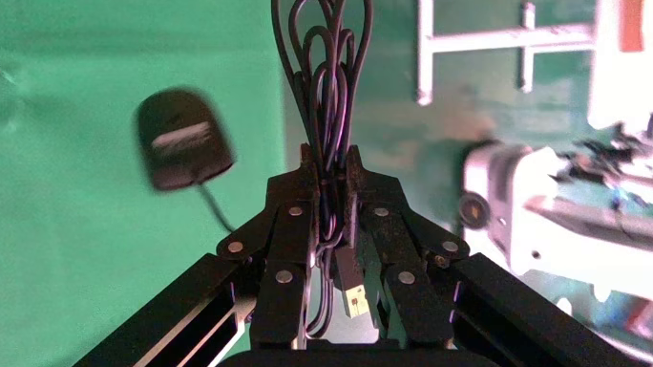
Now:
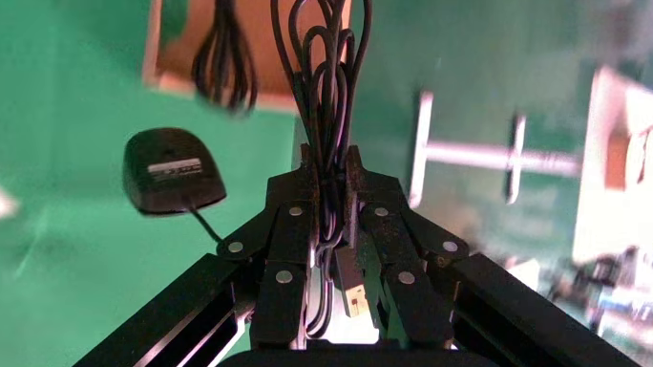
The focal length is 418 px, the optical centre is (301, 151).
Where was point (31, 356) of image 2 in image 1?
[41, 211]
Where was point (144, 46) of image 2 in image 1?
out of view
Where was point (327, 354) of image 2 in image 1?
on the gripper
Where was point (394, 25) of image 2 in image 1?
out of view
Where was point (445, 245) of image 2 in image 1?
on the gripper
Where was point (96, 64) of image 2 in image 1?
out of view
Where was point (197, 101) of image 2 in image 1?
out of view
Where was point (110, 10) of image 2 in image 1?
out of view
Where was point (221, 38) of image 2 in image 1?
out of view
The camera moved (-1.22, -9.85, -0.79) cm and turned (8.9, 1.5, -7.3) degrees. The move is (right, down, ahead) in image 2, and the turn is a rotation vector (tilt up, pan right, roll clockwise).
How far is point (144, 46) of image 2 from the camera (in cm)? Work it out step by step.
Match in image 1: out of view, so can't triangulate
Estimated depth: about 38.8 cm
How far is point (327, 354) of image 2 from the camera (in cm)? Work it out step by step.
Match in image 1: it moves with the camera, so can't triangulate
Estimated depth: about 6.8 cm
